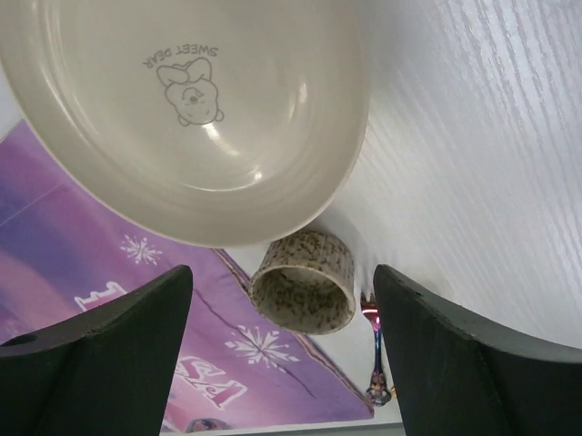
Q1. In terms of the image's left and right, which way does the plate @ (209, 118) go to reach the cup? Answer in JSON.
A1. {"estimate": "right"}

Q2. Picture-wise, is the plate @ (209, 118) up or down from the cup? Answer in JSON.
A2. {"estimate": "up"}

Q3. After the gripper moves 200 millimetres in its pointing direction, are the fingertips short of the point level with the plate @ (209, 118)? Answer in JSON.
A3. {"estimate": false}

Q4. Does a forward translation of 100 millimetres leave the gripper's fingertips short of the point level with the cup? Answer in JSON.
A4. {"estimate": false}

